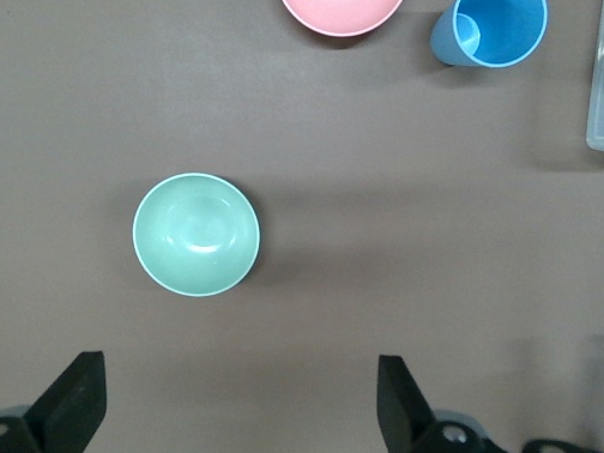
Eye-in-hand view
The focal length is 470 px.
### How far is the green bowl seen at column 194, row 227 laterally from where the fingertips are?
Left: 8.0 centimeters

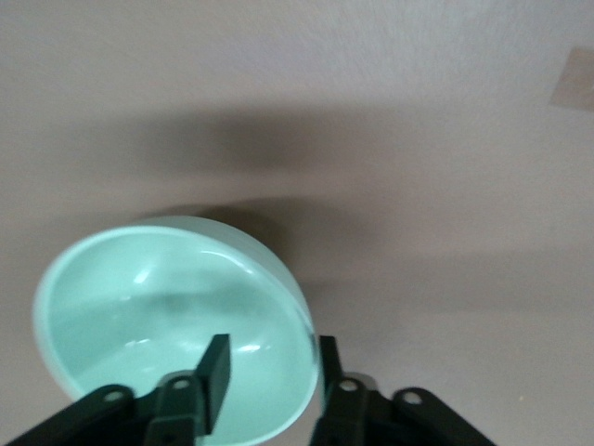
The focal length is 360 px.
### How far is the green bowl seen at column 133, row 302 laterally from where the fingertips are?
Left: 7.7 centimeters

